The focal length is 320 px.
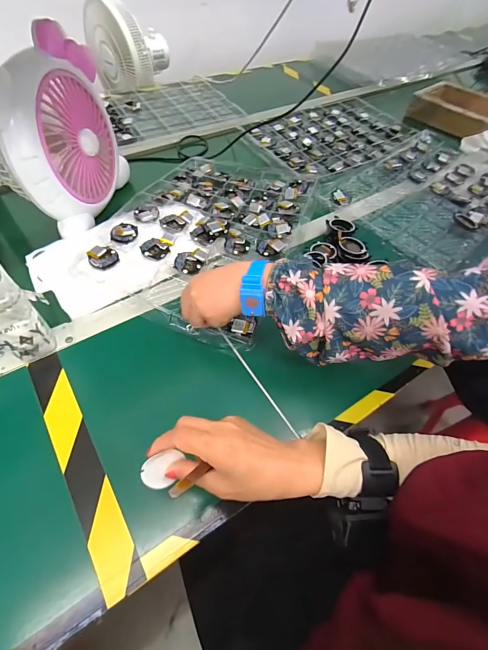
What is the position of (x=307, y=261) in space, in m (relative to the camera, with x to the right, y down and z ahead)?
(0.070, -0.070, 0.350)

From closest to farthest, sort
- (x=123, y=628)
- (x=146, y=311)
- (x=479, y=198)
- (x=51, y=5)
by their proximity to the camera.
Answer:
(x=146, y=311)
(x=479, y=198)
(x=123, y=628)
(x=51, y=5)

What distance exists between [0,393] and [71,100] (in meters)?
0.626

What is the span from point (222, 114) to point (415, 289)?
2.605 feet

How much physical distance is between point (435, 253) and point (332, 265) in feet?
1.226

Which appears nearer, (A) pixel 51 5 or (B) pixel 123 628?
(B) pixel 123 628

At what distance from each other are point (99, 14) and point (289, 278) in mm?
1171

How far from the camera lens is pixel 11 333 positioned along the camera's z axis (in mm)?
371

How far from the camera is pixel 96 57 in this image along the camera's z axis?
3.431 ft

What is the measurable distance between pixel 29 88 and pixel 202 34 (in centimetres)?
144.0

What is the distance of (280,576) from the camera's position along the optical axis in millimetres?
423

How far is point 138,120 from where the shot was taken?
0.804m

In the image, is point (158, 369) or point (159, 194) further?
point (159, 194)

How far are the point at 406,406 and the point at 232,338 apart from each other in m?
1.147

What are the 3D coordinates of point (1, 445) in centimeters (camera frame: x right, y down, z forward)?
(-57.5, 28.7, 74.8)

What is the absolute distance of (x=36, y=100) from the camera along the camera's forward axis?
0.423m

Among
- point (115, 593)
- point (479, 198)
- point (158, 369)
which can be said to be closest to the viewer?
point (115, 593)

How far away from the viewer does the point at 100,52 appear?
1025mm

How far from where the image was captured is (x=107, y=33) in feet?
3.176

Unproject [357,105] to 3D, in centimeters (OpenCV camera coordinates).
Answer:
(33.6, -64.9, 92.9)

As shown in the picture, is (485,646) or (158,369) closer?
(485,646)

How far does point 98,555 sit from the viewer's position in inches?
12.27

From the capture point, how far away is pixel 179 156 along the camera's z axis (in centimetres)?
77.3
